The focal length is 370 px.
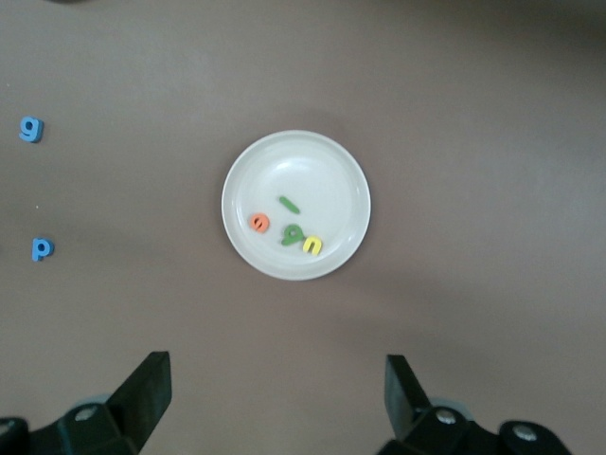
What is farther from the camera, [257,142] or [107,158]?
[107,158]

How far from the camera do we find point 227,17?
0.474 m

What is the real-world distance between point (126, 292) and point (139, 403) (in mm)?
470

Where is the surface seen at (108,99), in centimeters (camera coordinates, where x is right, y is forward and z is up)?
(-26.8, 49.4, 17.6)

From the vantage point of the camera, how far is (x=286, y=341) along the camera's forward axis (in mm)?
545

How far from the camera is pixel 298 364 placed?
55.0cm

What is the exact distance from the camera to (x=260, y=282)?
532mm

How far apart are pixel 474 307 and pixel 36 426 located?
0.705m

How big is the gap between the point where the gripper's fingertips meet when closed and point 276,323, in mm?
387

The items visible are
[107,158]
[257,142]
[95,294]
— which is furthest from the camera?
[95,294]

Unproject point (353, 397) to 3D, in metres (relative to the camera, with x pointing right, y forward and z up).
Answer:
(0.073, 0.555, -0.257)

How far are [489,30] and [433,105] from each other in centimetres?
11.6

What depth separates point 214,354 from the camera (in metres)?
0.552

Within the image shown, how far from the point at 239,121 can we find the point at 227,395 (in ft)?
1.340

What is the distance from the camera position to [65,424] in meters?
0.101

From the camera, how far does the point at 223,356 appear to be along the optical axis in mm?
552

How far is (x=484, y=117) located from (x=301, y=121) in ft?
0.804

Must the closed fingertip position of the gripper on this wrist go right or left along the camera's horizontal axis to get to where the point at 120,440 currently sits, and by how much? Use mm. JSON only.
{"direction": "left", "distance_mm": 35}

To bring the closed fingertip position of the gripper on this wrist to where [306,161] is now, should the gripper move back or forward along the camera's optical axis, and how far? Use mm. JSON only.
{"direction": "forward", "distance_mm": 331}

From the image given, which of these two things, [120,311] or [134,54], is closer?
[134,54]

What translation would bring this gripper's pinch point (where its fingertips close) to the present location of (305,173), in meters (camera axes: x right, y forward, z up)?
(0.011, 0.334, 0.134)

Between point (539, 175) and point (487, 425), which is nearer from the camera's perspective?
point (539, 175)

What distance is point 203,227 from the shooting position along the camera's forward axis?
521mm

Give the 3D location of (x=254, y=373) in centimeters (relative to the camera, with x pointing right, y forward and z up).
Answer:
(-7.8, 55.5, -21.8)

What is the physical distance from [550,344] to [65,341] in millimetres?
729

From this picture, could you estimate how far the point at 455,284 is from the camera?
0.525 m

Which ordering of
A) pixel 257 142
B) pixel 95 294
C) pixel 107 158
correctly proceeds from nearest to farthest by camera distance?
pixel 257 142, pixel 107 158, pixel 95 294
